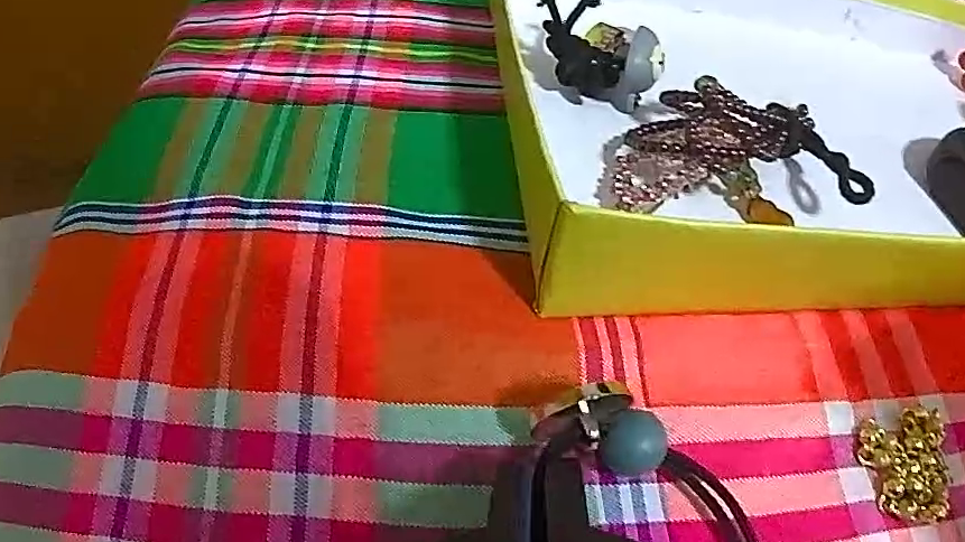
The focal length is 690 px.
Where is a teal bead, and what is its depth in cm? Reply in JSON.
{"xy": [634, 447], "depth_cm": 12.7}
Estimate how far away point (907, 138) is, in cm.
22.7
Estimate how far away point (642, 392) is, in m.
0.146
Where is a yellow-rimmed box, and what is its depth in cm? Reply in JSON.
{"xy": [596, 260], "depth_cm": 13.8}
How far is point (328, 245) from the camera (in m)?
0.155
